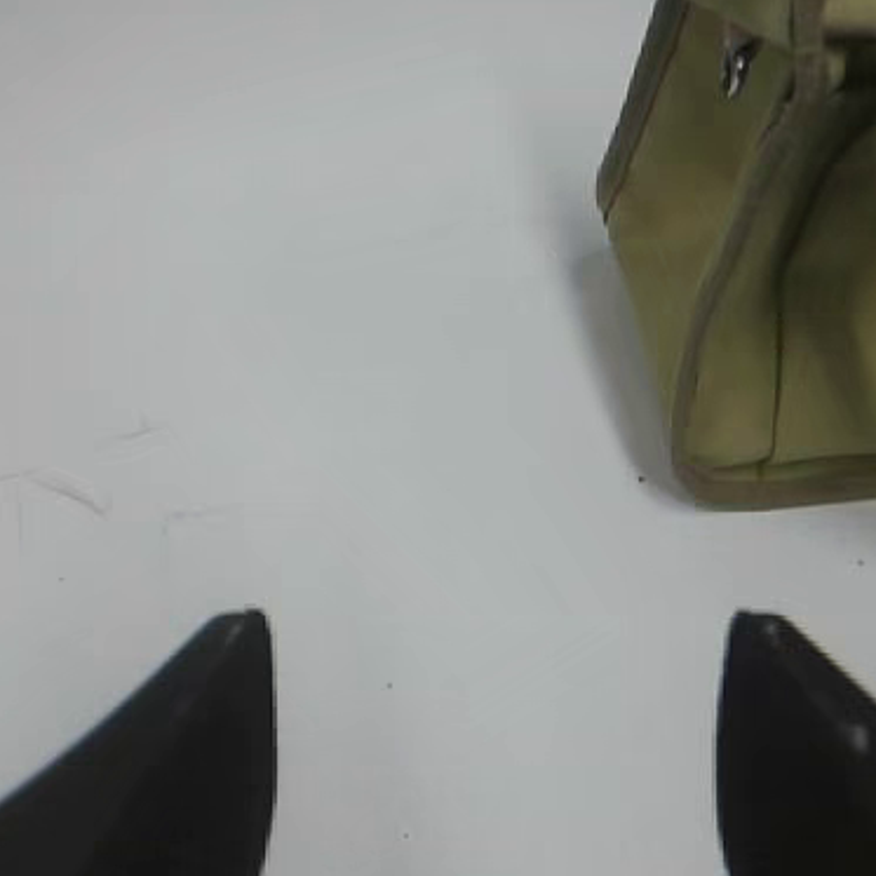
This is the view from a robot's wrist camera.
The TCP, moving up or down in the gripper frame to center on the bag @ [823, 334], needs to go 0.035 metres down.
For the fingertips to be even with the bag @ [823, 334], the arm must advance 0.236 metres.
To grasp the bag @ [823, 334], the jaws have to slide right.
